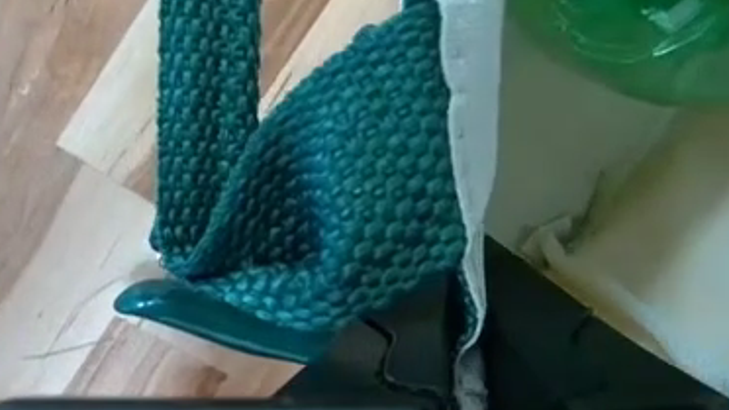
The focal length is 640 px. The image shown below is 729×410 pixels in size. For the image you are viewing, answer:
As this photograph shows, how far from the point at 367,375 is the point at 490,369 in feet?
0.078

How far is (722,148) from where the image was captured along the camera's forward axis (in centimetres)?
21.0

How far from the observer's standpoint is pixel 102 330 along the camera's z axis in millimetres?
219

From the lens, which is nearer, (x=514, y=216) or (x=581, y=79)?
(x=581, y=79)

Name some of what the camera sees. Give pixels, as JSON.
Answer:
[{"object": "tan wall", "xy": [469, 95]}]

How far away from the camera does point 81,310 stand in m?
0.216

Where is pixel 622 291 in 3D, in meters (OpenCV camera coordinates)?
(0.092, 0.030, 0.224)

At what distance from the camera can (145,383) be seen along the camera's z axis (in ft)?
0.744

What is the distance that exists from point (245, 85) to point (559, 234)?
117 millimetres

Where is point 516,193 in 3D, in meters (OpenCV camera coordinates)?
(0.051, -0.004, 0.212)

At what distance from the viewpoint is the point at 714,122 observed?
207 mm

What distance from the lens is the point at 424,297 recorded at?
0.079m

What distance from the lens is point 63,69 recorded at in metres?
0.193

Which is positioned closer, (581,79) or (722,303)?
(581,79)

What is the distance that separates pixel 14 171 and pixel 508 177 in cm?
15.7

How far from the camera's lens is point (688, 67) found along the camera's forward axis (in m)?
0.178

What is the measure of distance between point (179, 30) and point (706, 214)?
0.608 feet

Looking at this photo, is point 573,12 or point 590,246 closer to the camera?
point 573,12
